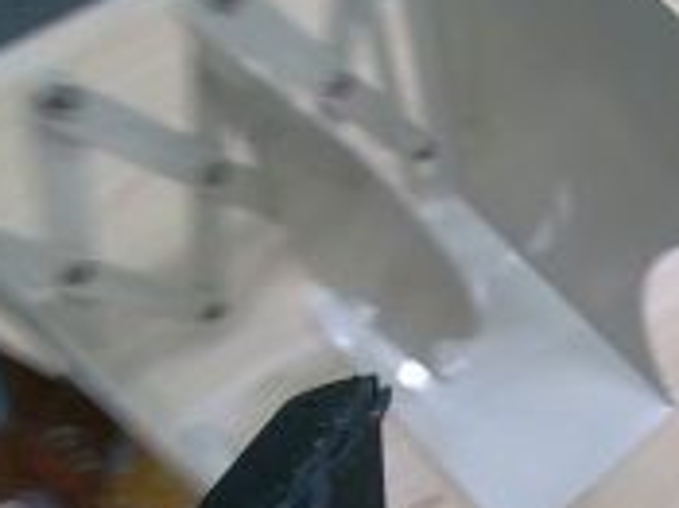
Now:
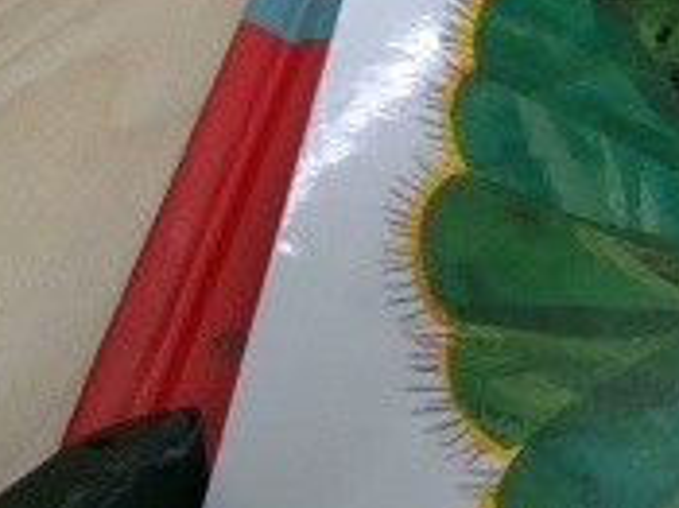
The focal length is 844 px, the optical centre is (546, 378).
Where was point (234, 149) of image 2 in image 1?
out of view
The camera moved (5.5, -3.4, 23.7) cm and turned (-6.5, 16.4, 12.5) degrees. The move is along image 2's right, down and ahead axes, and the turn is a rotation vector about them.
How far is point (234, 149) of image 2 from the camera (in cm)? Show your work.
Match in image 1: out of view, so can't triangulate
Depth ≈ 11.0 cm
